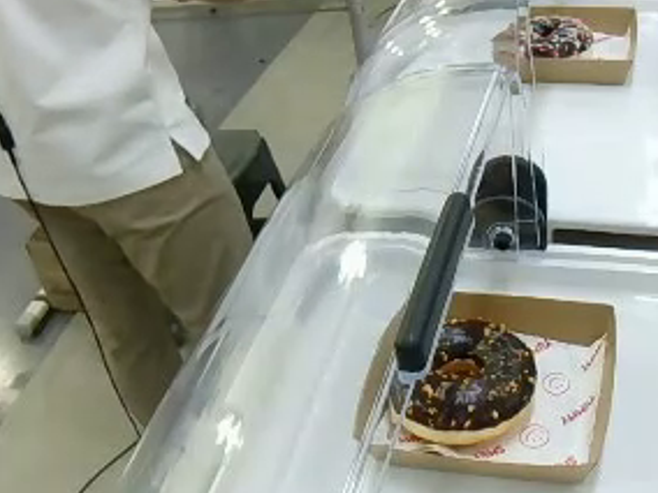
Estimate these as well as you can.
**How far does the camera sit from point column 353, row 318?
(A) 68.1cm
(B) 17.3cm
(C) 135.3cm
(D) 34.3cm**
(D)

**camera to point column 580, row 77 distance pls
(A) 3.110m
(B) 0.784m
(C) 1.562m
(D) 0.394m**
(B)

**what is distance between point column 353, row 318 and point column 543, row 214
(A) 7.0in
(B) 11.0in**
(B)

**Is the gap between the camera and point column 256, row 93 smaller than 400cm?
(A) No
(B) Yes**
(B)

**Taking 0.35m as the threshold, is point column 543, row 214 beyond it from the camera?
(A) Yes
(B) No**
(A)

